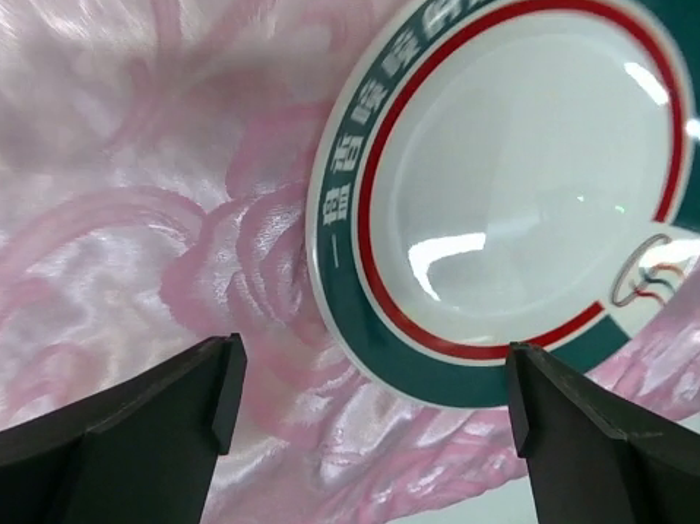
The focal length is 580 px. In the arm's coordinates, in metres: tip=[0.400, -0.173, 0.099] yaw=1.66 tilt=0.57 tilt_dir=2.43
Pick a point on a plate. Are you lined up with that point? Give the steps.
Plate: at (529, 152)
Going straight down, the gripper lands at: (293, 245)
Error right in the picture ≈ 0.098 m
Error up in the picture ≈ 0.024 m
Picture right, in the arm's axes = (cos(yaw), sin(yaw)) = (cos(1.66), sin(1.66)) = (-0.089, 0.996)
Picture up, in the arm's axes = (-sin(yaw), cos(yaw)) = (-0.996, -0.089)
Move = error right × picture right + error up × picture up = 0.098 × (-0.089, 0.996) + 0.024 × (-0.996, -0.089) = (-0.033, 0.095) m
New position = tip + move = (0.400, -0.173) + (-0.033, 0.095) = (0.367, -0.078) m
Distance to move = √((-0.033)² + 0.095²) = 0.101 m
Lined up (within 0.02 m)? 0.101 ≥ 0.02, so no
